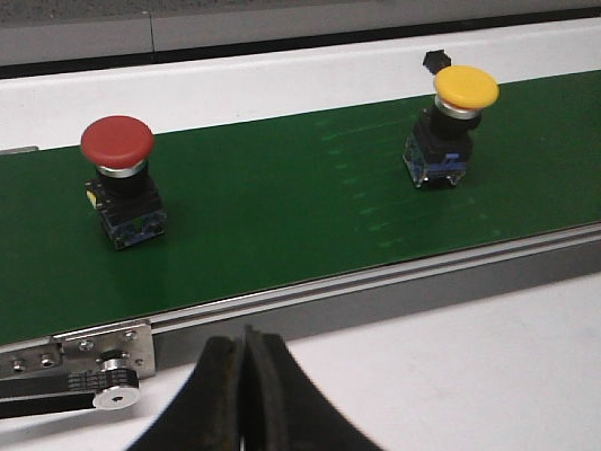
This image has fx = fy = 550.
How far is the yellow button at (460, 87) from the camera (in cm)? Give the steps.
Actual size ≈ 3.6 cm
Endpoints: (435, 87), (497, 87)
Size in pixels = 497 - 435 = 62 px
Depth = focal length × actual size / size in pixels = 550 × 3.6 / 62 = 31.9 cm
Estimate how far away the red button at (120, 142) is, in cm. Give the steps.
Actual size ≈ 3.6 cm
Endpoints: (81, 142), (152, 142)
Size in pixels = 152 - 81 = 71 px
Depth = focal length × actual size / size in pixels = 550 × 3.6 / 71 = 27.9 cm
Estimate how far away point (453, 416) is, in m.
0.369
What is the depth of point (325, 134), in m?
0.418
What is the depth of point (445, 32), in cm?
63.4
